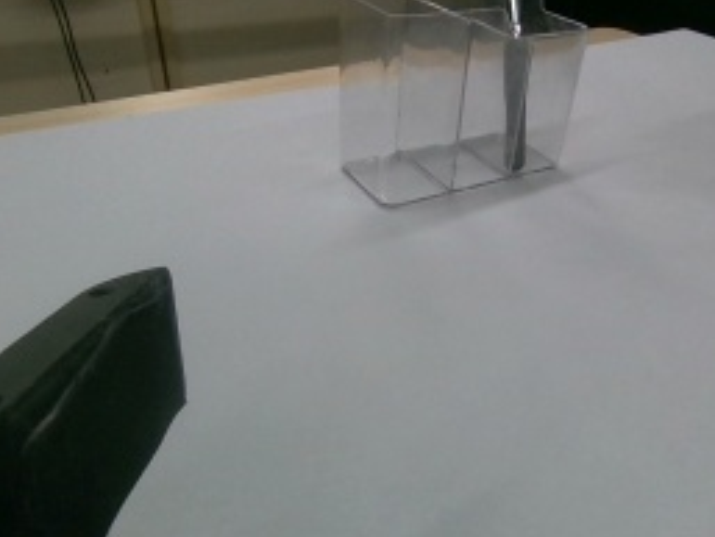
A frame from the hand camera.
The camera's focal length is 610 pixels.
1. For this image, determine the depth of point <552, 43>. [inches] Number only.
12.2
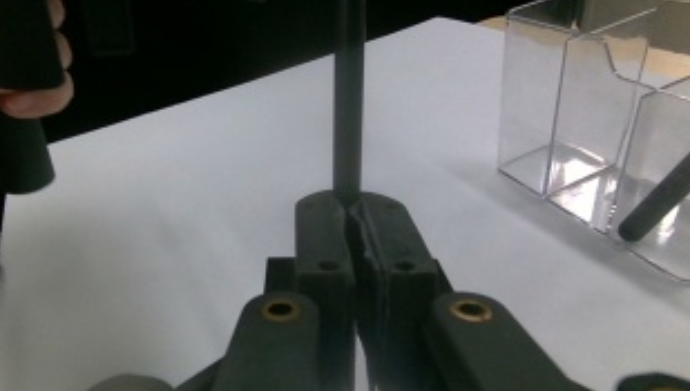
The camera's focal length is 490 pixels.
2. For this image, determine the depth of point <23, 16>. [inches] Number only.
3.5
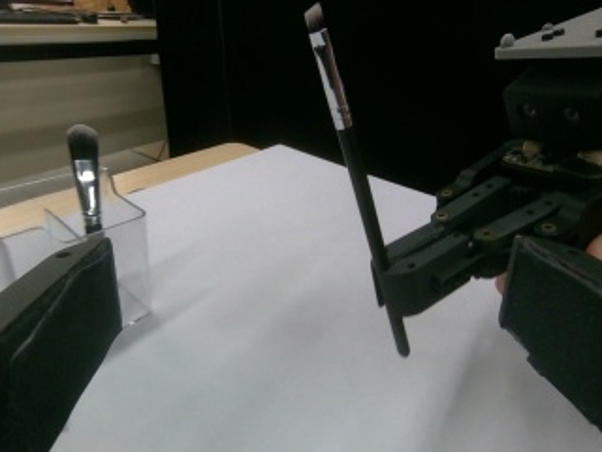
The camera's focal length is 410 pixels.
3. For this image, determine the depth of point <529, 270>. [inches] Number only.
3.4
